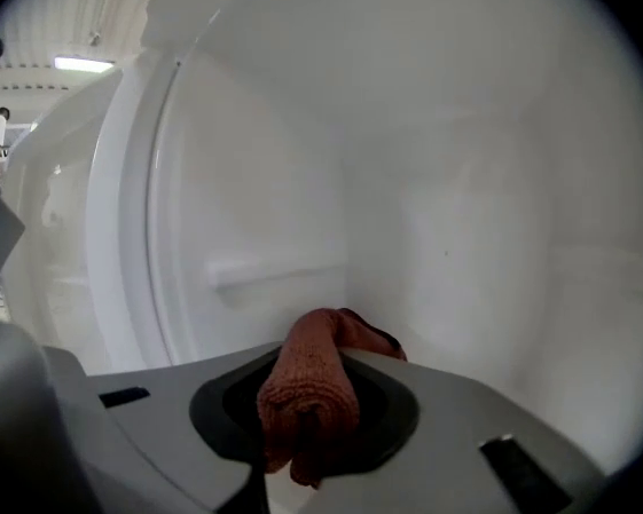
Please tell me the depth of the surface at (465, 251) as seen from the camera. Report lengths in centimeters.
Approx. 13.0 centimeters
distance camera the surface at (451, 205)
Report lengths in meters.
Approx. 0.132 meters
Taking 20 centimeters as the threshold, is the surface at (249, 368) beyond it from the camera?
No
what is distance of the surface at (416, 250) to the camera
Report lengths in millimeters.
Approx. 153 millimeters
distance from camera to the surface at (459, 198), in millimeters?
Approx. 128 millimeters
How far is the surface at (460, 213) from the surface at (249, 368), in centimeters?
Approx. 18.8 centimeters
